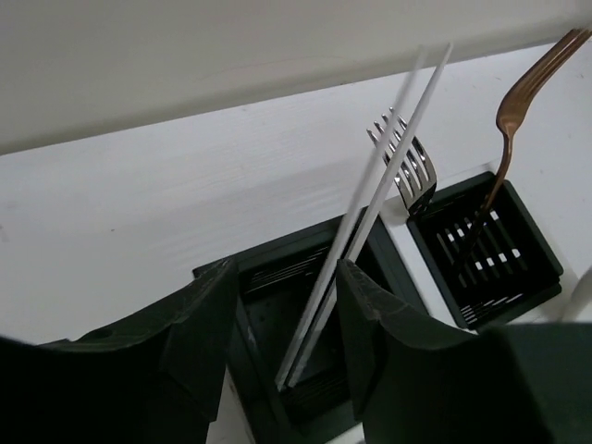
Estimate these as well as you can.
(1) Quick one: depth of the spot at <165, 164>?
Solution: Approx. 32.0cm
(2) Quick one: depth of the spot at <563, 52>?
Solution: Approx. 18.5cm
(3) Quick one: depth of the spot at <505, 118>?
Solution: Approx. 21.2cm
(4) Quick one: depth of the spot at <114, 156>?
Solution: Approx. 31.1cm
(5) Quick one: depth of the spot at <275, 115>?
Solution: Approx. 36.5cm
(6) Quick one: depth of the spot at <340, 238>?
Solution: Approx. 19.4cm
